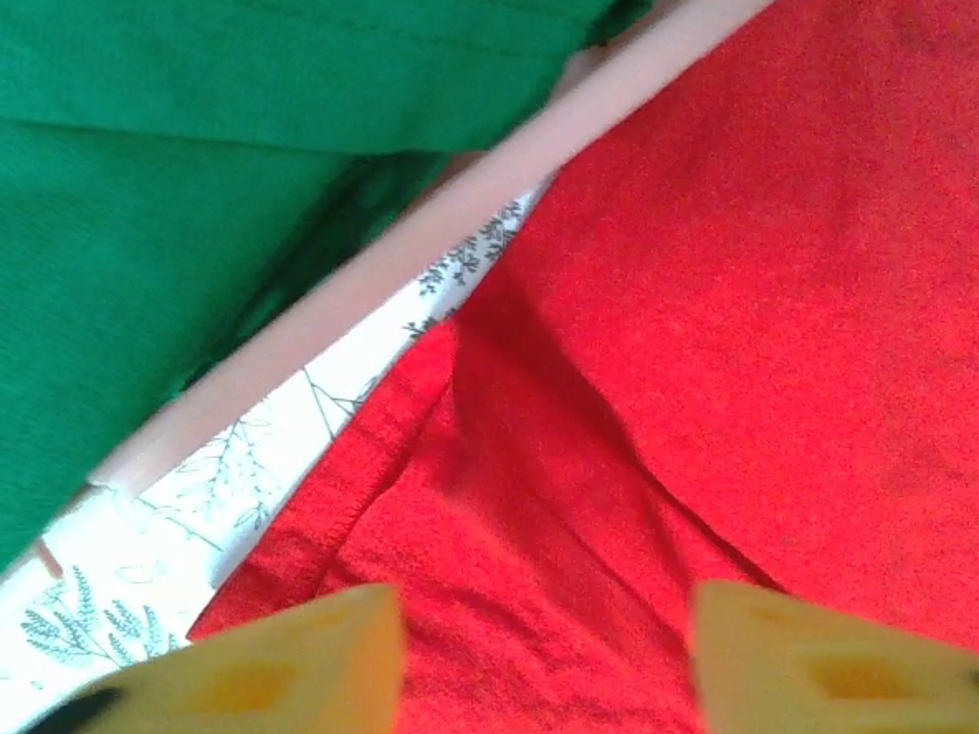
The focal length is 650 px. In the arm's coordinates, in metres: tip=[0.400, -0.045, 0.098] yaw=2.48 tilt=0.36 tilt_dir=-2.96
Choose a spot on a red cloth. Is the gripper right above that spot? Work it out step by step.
Red cloth: at (758, 343)
Where the gripper would land: (470, 453)
Error right in the picture ≈ 0.083 m
Error up in the picture ≈ 0.027 m
Picture right, in the arm's axes = (cos(yaw), sin(yaw)) = (cos(2.48), sin(2.48)) = (-0.789, 0.614)
Picture up, in the arm's axes = (-sin(yaw), cos(yaw)) = (-0.614, -0.789)
Move = error right · picture right + error up · picture up = 0.083 · (-0.789, 0.614) + 0.027 · (-0.614, -0.789) = (-0.082, 0.030) m
Goal = tip + move = (0.400, -0.045) + (-0.082, 0.030) = (0.318, -0.015) m
Distance to move = √((-0.082)² + 0.030²) = 0.087 m
Lined up (within 0.02 m)? 0.087 ≥ 0.02, so no
